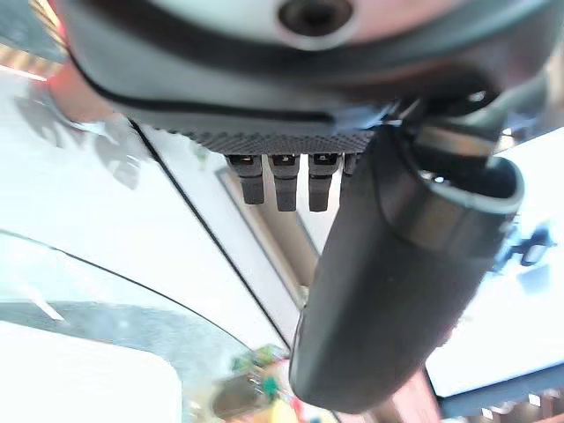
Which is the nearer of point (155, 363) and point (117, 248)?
point (155, 363)

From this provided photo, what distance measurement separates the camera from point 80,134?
92.2 cm

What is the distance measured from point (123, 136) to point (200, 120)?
133.8cm

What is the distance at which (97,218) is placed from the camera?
85.0 centimetres

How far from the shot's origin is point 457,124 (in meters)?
0.050

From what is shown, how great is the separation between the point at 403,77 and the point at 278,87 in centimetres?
2.2

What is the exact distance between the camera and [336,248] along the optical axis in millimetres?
69

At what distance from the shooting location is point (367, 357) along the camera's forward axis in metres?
0.070

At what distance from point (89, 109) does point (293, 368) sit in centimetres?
111.9

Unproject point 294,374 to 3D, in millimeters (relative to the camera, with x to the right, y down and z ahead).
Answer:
(0, 54, 95)

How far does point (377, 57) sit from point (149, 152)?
4.723ft

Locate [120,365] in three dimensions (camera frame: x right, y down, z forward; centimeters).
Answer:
(-22.8, 18.5, 34.3)

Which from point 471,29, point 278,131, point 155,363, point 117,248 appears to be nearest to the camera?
point 471,29

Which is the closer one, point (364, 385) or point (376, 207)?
point (376, 207)

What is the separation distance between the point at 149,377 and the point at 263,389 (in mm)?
159

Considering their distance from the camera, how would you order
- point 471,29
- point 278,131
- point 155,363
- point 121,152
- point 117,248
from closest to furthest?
point 471,29 < point 278,131 < point 155,363 < point 117,248 < point 121,152

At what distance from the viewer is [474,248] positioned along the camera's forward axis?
0.159ft

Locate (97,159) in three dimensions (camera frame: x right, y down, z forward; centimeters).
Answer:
(-71.5, -22.9, 95.1)

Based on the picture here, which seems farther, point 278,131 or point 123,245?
point 123,245

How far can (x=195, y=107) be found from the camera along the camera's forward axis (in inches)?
2.27

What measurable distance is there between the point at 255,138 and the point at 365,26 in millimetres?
42

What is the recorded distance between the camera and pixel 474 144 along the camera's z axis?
0.167 ft

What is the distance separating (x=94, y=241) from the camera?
806 millimetres
